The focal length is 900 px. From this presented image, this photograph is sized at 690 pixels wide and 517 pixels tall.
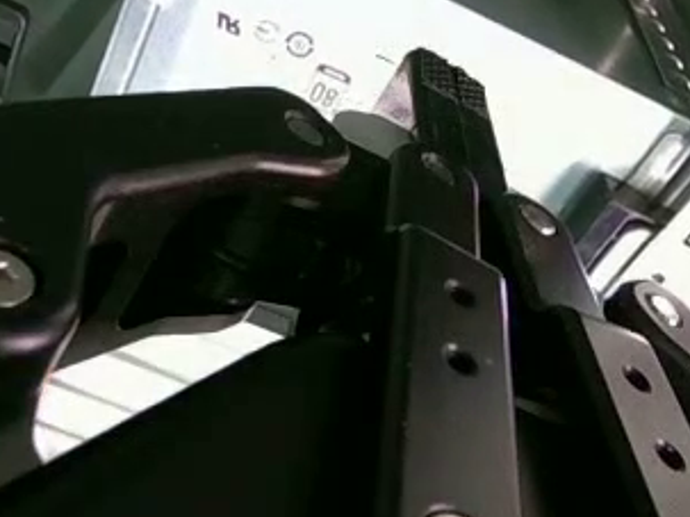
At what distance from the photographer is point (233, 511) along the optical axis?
71 mm

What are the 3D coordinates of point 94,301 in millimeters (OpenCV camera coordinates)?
(-26, 4, 95)

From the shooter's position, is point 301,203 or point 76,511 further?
point 301,203

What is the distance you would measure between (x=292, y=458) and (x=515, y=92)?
0.152 metres

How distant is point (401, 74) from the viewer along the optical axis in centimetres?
15.3

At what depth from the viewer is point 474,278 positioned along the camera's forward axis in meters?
0.098

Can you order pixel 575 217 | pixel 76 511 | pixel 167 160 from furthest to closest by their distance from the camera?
pixel 575 217 > pixel 167 160 > pixel 76 511

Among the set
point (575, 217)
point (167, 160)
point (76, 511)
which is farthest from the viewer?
point (575, 217)

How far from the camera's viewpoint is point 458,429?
0.076 m

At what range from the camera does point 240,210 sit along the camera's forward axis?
0.350 ft

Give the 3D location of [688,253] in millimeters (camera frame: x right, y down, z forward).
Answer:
(84, -1, 219)

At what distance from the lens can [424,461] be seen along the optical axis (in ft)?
0.234

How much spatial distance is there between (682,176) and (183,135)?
153mm

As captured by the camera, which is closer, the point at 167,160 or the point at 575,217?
the point at 167,160

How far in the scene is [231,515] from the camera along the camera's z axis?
70 millimetres

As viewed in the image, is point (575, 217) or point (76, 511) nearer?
point (76, 511)

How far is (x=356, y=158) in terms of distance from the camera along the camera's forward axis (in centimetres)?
12.2

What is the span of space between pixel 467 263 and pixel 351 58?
0.393 ft

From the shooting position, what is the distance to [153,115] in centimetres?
10.2

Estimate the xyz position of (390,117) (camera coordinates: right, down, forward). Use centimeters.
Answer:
(0.8, -2.4, 15.0)

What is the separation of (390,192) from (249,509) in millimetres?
51

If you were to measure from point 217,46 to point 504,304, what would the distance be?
0.441ft

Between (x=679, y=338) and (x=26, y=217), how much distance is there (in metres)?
0.079
